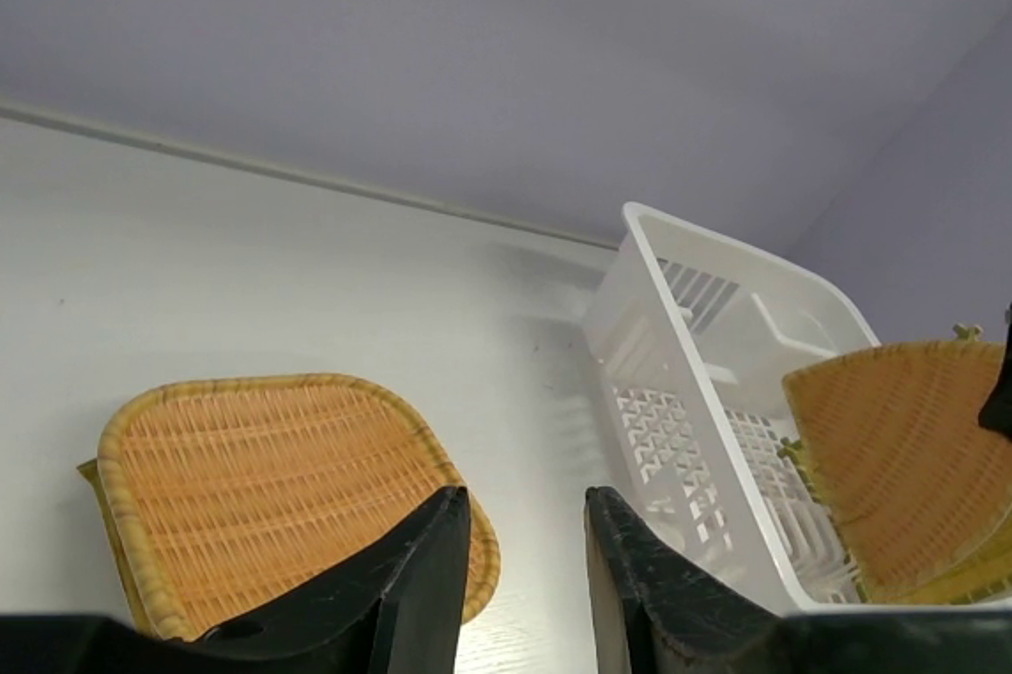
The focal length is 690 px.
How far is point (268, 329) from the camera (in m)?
0.530
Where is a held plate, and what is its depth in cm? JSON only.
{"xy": [901, 455], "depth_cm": 58.2}
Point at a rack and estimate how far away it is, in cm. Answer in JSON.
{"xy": [639, 273], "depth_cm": 59.9}
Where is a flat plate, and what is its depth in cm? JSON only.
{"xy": [266, 485], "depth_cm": 40.7}
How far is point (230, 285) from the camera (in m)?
0.540
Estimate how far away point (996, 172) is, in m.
0.808
